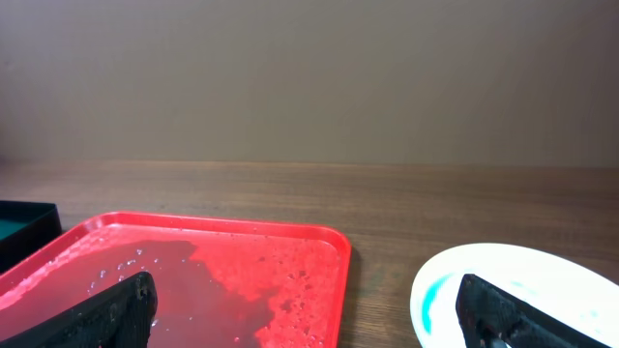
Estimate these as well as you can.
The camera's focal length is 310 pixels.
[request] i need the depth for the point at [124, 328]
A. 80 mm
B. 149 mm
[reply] A
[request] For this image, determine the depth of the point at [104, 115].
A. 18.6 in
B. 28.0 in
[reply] B
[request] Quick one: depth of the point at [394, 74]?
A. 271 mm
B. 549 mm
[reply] B
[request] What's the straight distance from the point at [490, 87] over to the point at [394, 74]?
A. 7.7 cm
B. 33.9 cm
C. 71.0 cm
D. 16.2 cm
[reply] D
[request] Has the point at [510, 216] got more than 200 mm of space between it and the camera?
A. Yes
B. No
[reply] A
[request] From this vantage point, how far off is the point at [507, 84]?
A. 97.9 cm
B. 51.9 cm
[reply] B
